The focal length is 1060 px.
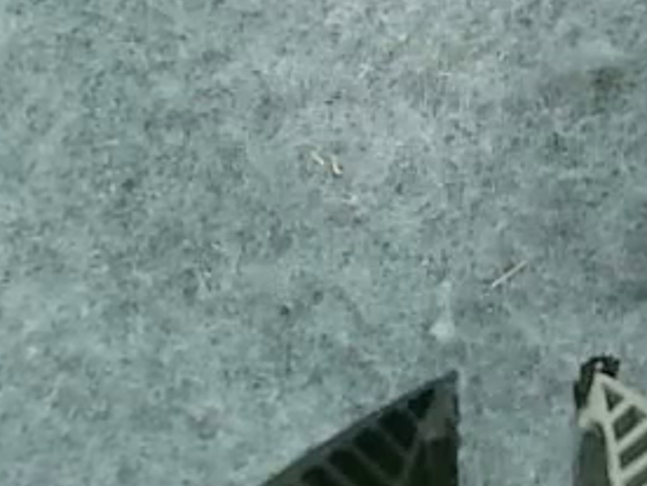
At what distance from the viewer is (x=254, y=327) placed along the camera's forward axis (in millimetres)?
173

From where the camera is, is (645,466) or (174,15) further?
(174,15)

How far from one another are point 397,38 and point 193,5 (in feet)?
0.13

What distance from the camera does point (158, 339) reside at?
180 mm

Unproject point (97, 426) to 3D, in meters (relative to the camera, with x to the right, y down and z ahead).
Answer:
(-0.036, 0.030, 0.182)

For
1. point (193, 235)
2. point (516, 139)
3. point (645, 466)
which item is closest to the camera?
point (645, 466)

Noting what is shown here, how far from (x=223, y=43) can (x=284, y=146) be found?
2.3 cm

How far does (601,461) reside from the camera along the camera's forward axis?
0.357 feet

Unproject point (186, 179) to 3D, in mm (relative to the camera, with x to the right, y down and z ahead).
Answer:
(-23, -11, 184)

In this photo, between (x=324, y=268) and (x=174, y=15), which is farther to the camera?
(x=174, y=15)

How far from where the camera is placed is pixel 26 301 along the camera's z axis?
19.2 cm

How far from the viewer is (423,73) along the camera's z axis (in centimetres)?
16.9

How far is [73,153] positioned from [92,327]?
0.102ft

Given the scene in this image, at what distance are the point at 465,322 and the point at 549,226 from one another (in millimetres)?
19

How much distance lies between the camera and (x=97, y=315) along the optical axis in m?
0.19

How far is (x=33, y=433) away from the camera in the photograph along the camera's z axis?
18.7cm

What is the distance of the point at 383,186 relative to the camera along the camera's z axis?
6.62 inches

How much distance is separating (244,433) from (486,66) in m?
0.07

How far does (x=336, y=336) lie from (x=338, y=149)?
0.03 m

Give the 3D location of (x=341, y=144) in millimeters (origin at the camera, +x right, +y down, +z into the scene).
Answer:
(3, -16, 173)

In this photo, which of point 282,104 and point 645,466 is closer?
point 645,466

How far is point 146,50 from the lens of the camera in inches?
7.54

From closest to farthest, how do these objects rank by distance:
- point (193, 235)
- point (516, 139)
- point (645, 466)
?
point (645, 466) < point (516, 139) < point (193, 235)
